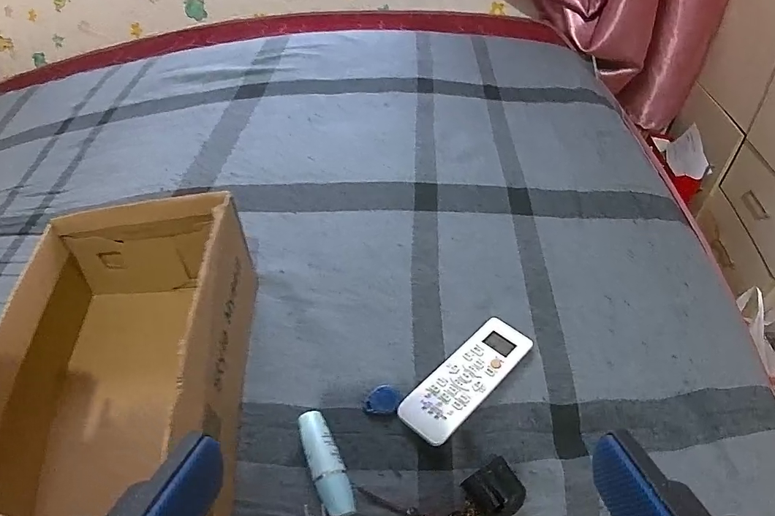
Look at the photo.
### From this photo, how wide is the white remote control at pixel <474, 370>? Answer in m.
0.046 m

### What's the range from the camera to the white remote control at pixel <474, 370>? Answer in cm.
37.6 cm

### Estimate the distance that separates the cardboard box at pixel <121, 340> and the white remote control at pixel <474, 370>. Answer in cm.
35.4 cm

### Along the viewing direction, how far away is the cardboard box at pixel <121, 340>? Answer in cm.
39.3 cm

